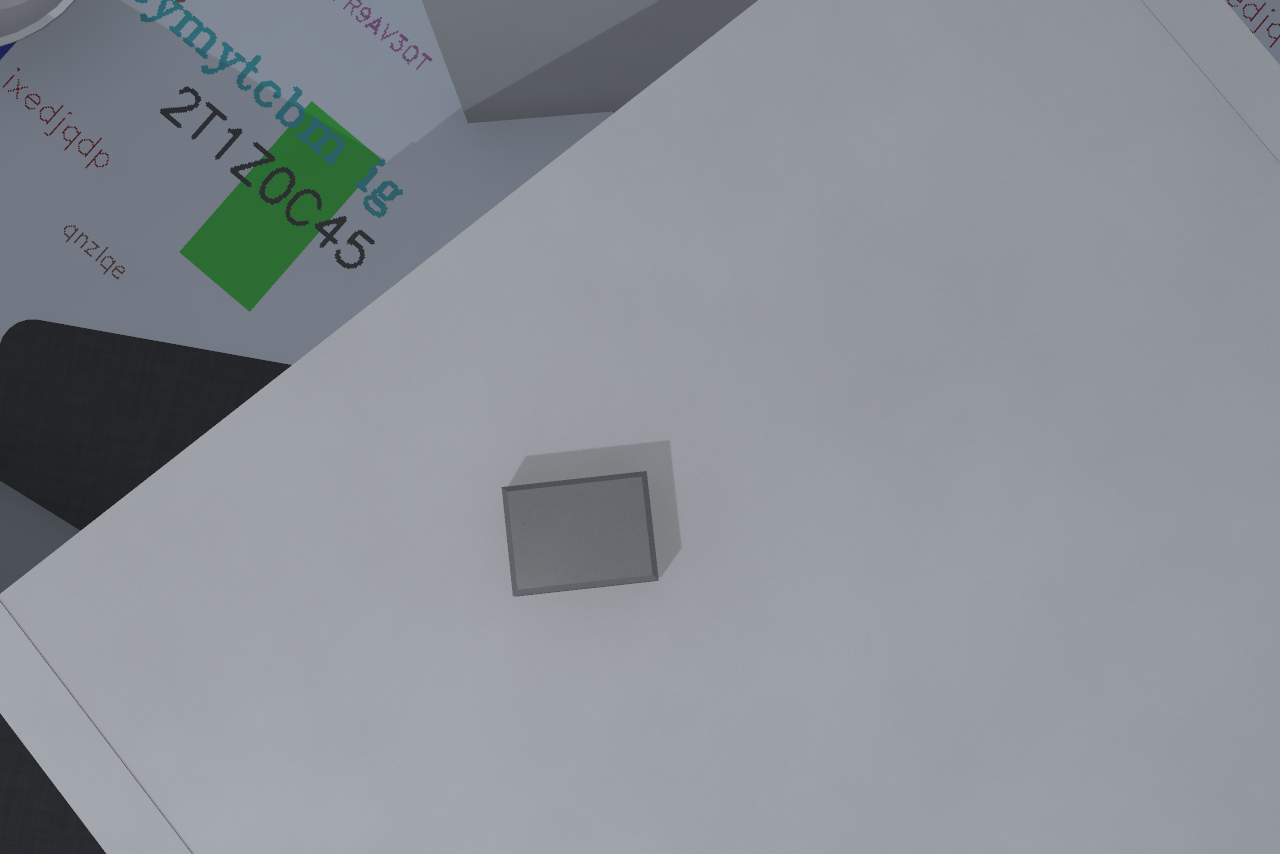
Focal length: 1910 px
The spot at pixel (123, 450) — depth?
71.6 centimetres
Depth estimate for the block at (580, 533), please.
43.8 centimetres
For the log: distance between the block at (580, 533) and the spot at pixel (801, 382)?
6.5 centimetres
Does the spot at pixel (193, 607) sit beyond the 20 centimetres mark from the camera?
yep
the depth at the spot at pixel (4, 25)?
72.2 centimetres
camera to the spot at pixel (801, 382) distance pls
45.4 centimetres
